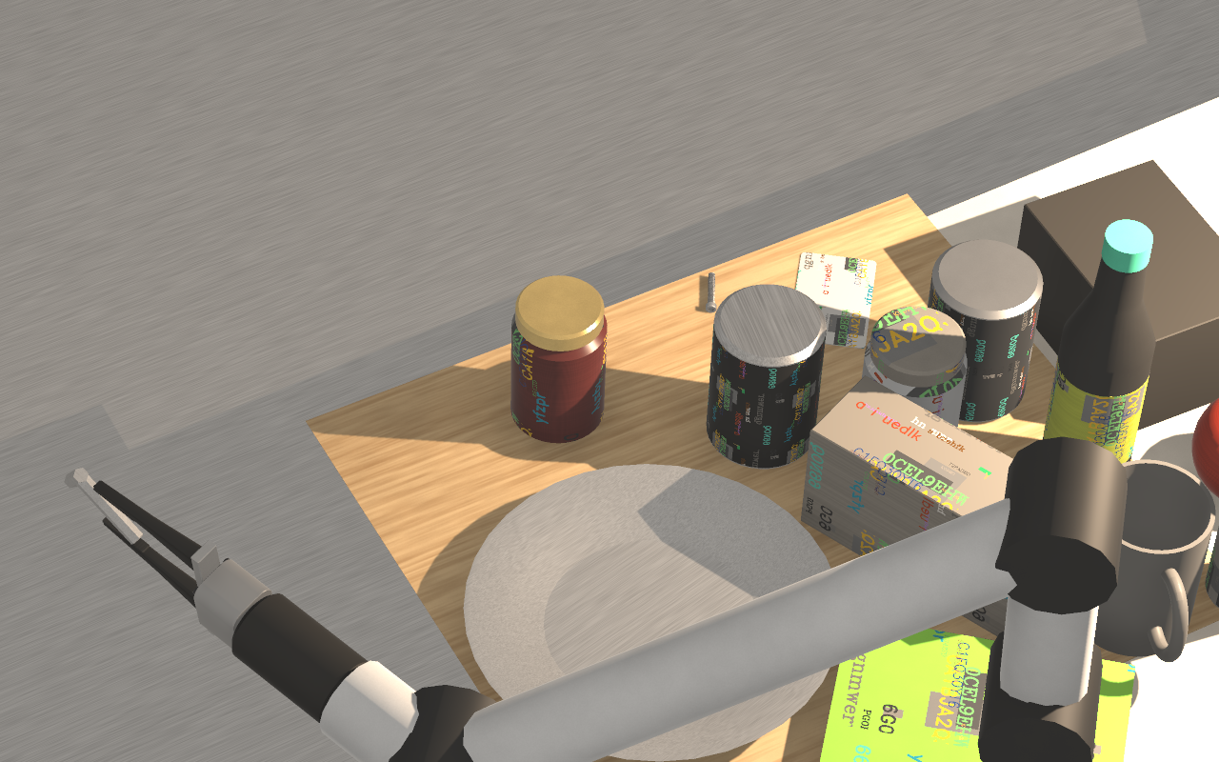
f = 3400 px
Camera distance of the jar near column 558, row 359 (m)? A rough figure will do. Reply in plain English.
The picture puts the jar near column 558, row 359 at a depth of 2.2 m.

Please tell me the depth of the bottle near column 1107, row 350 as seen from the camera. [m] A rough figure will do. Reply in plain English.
From the viewpoint of this photo, the bottle near column 1107, row 350 is 2.2 m away.

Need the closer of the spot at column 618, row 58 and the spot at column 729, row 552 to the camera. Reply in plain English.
For the spot at column 618, row 58 versus the spot at column 729, row 552, closer to the camera is the spot at column 729, row 552.

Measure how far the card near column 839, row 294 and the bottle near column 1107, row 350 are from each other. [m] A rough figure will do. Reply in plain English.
The Euclidean distance from the card near column 839, row 294 to the bottle near column 1107, row 350 measures 0.3 m.

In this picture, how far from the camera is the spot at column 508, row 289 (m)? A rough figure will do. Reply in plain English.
The camera sees the spot at column 508, row 289 at a depth of 3.4 m.

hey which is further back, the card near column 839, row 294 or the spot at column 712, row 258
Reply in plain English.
For the card near column 839, row 294 versus the spot at column 712, row 258, the deeper object is the spot at column 712, row 258.

